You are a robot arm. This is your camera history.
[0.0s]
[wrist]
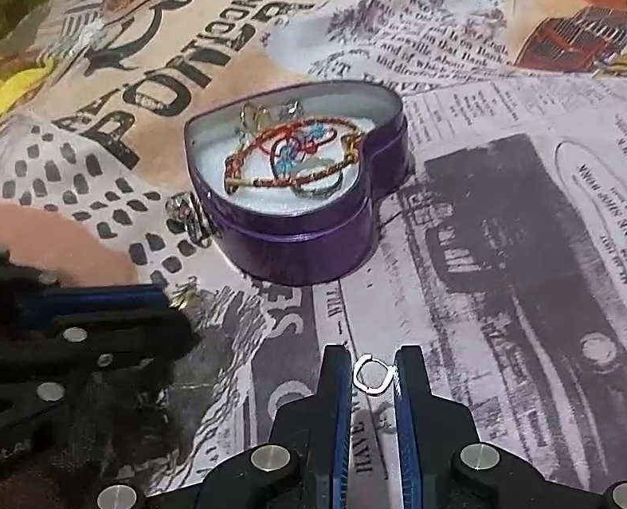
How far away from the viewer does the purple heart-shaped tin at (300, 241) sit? approximately 17.1 cm
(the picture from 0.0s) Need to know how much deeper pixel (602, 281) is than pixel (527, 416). approximately 2.8 cm
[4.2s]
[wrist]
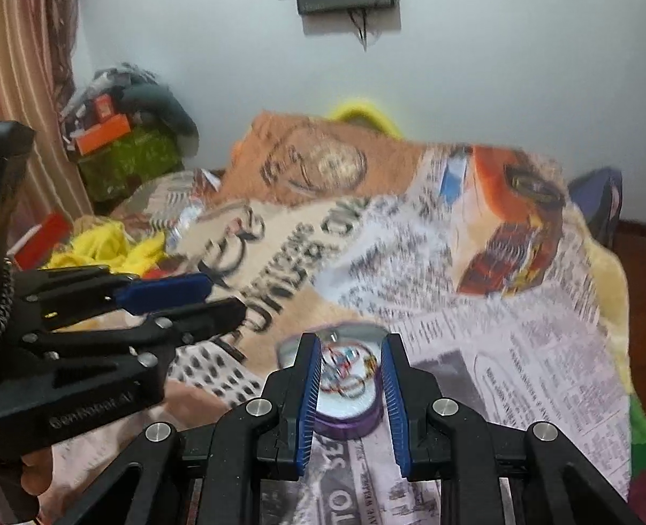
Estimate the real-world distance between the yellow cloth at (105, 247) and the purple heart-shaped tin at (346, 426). approximately 64.8 cm
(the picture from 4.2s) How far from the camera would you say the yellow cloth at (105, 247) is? approximately 60.9 cm
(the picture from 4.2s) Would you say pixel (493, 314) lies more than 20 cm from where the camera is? yes
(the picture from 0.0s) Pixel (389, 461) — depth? approximately 13.4 cm
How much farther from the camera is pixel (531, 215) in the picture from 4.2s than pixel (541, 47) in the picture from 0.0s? 21.3 cm
